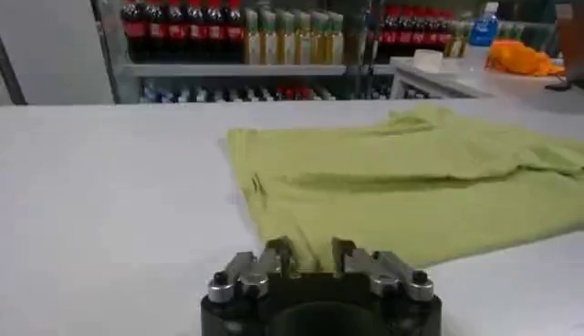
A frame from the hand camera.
Prompt: Depth estimate for the spot at x=61, y=83, please.
[1] 24.5 cm
[2] 45.6 cm
[3] 85.0 cm
[4] 158.2 cm
Response: 4

Prompt: Depth estimate for the spot at x=264, y=40, please.
[1] 48.1 cm
[2] 190.8 cm
[3] 76.2 cm
[4] 120.6 cm
Response: 4

Prompt: Depth estimate for the spot at x=373, y=137, please.
[1] 45.9 cm
[2] 73.4 cm
Response: 1

